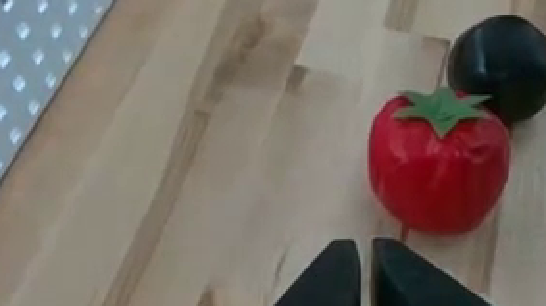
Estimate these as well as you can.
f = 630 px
Prompt: Is the red tomato located at x=441, y=143 under 0.15 metres across?
Response: yep

Prompt: With respect to the dark round fruit located at x=500, y=58, does the red tomato located at x=441, y=143 appear down or up in the frame?
Response: down

Prompt: left or right: which way must the dark round fruit located at x=500, y=58 shift to be centred horizontally in the frame?
Response: left

